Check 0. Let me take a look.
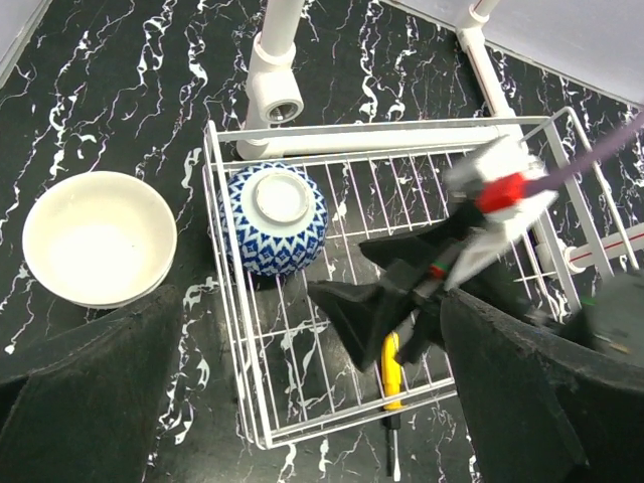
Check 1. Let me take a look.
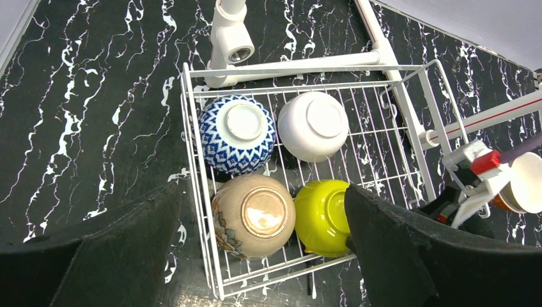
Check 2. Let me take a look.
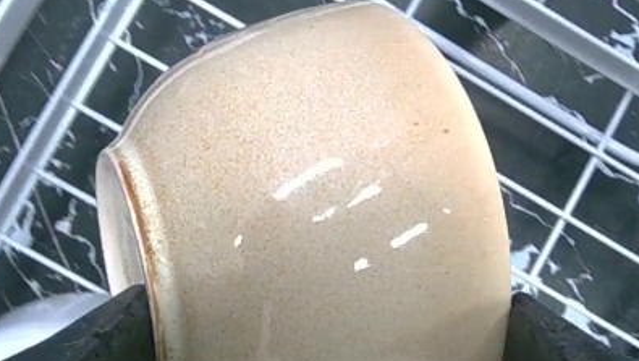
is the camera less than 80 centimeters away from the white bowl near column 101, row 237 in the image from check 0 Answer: yes
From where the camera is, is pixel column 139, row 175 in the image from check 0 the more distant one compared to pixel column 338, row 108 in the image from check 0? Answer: no
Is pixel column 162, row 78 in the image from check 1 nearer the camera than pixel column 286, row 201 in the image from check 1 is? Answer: no
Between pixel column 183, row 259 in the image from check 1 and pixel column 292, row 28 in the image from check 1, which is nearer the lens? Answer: It's pixel column 183, row 259 in the image from check 1.
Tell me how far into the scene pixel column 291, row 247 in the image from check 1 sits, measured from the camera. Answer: About 43.1 centimeters.
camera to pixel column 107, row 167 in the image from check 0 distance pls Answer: Maybe 45.1 centimeters.
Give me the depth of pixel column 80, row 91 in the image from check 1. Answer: 39.2 centimeters, roughly.
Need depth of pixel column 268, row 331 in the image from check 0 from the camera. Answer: Somewhere near 44.6 centimeters.
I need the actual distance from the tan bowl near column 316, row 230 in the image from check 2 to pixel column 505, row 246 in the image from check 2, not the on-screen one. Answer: roughly 3.9 centimeters
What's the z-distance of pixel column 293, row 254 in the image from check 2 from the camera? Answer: Roughly 12.3 centimeters.
